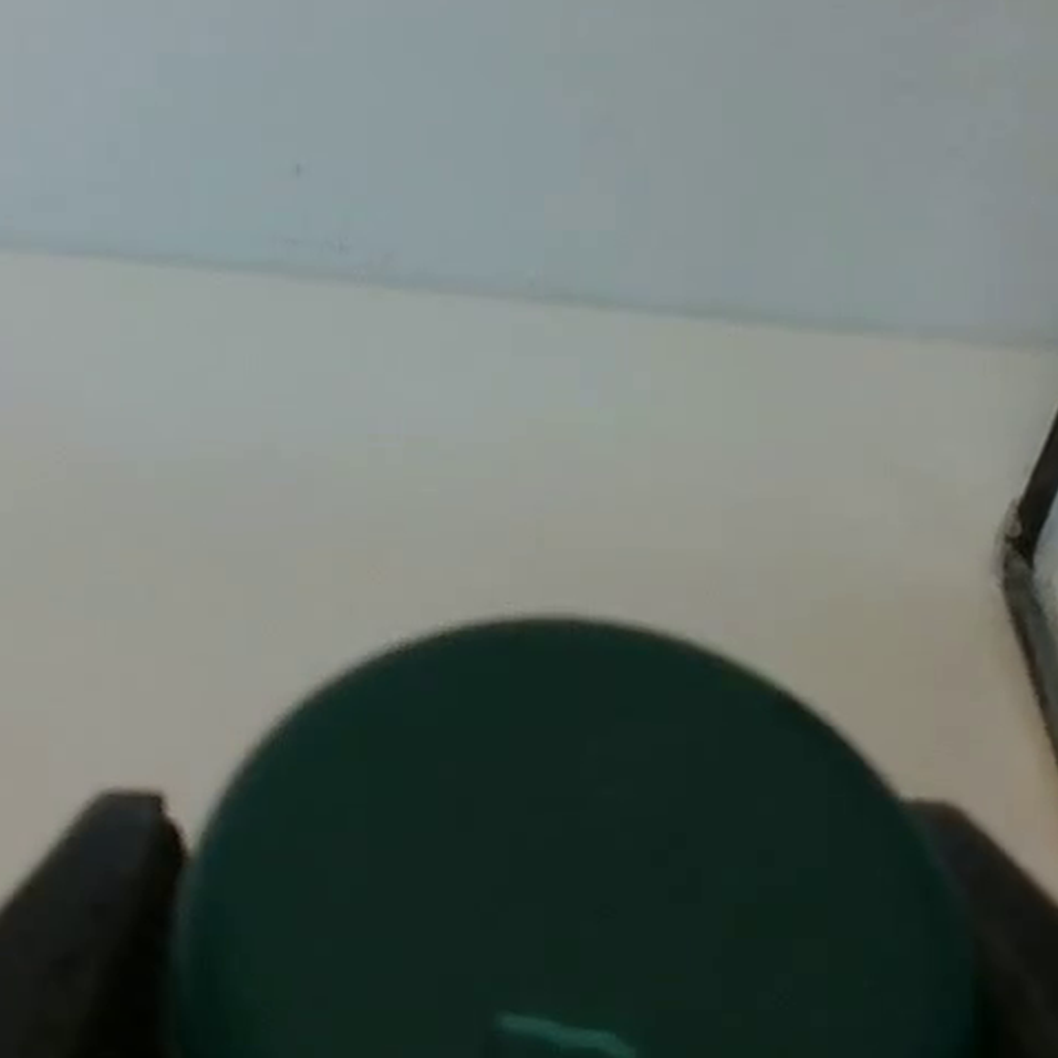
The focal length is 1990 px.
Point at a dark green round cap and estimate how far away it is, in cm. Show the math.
Position in the image: (576, 952)
Edges: (180, 921), (966, 921)
Span in pixels = 966 - 180 = 786 px
Actual span ≈ 3.6 cm
Distance = focal length * actual span / span in pixels = 1990 * 3.6 / 786 = 9.1 cm
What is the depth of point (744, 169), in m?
0.300
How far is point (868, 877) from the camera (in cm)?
9.5
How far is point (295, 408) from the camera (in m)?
0.288
